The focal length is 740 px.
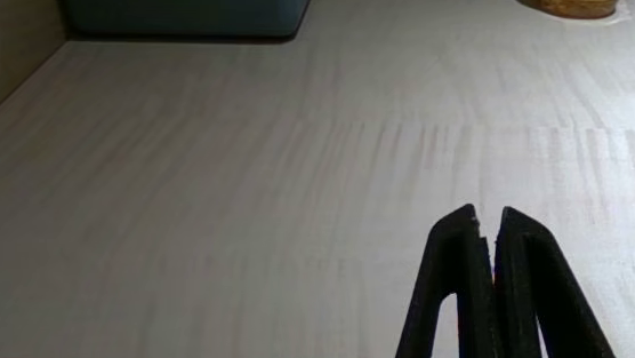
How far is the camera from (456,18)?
53.4 cm

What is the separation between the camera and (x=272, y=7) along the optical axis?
1.593 feet

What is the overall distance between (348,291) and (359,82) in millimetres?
187

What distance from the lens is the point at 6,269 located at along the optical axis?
31.5 centimetres

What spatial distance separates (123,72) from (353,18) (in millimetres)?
163

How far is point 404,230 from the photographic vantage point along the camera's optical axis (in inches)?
12.57

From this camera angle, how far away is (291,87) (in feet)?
1.453

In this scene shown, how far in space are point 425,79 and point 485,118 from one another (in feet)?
0.185

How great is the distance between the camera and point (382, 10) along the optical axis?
54.9 cm

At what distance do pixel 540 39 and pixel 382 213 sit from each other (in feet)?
0.768

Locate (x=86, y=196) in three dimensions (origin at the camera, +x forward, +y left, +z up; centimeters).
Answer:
(35.7, 10.4, -0.9)

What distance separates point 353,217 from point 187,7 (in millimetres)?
224

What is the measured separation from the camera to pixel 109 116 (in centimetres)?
42.4

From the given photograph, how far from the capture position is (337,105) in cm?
42.4

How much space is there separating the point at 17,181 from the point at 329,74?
182 mm

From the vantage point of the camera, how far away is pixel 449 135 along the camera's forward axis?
38.9cm

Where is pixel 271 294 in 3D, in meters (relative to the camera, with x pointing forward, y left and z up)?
(0.290, 0.017, -0.045)

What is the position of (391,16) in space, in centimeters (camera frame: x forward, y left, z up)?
(53.6, -5.4, 11.3)
